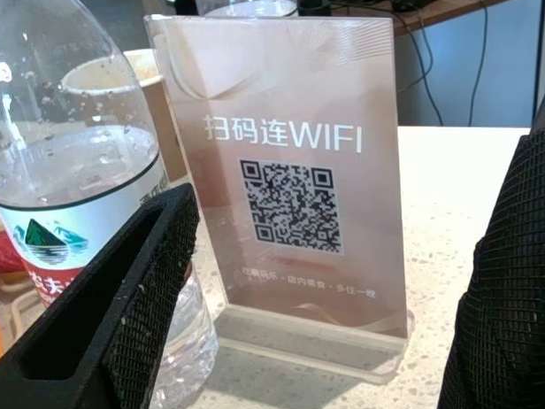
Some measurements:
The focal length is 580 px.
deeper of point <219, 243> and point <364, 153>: point <219, 243>
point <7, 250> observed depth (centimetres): 36.0
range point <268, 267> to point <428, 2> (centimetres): 88.3
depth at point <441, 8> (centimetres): 99.4
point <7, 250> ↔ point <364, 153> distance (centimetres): 23.7
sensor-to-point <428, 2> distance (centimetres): 102.2
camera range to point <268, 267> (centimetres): 28.7
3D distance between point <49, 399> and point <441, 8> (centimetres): 104.4
